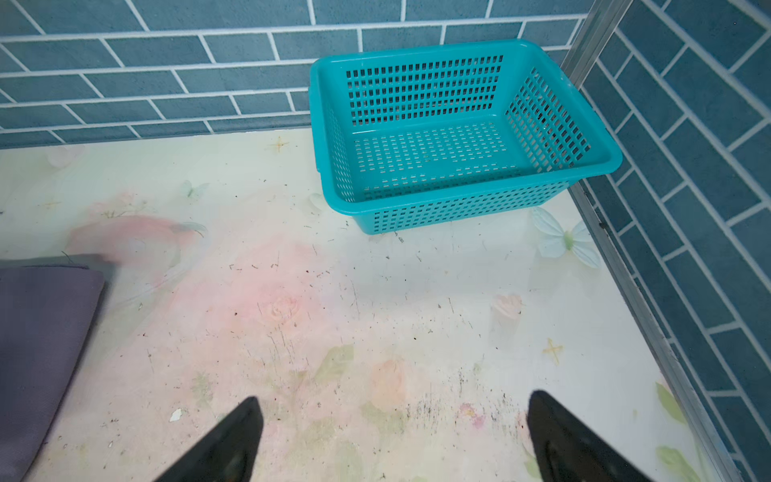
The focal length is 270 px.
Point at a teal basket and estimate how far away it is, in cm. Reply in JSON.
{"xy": [453, 131], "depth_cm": 48.3}
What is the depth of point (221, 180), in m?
0.419
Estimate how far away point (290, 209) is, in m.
0.399
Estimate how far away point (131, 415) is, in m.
0.280
